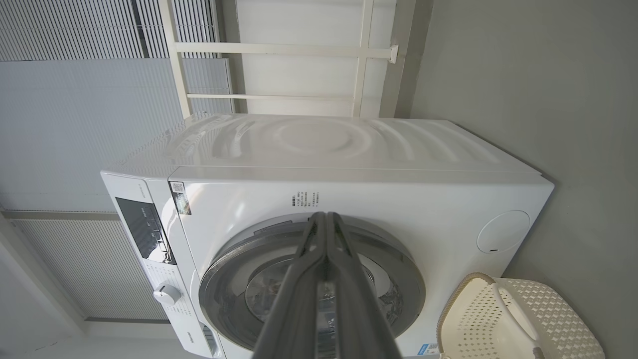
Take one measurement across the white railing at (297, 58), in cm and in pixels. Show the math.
True size ≈ 89.8 cm
Edges: (170, 58), (396, 58)
Apparent size = 396 - 170 = 226 px
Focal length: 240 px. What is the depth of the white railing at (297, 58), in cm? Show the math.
Depth = focal length · true size / apparent size = 240 · 89.8 / 226 = 95.4 cm
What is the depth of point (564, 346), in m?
0.303
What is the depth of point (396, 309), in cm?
48.7
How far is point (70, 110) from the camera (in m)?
1.134
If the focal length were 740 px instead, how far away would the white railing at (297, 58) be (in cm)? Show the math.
Depth = focal length · true size / apparent size = 740 · 89.8 / 226 = 294.0 cm
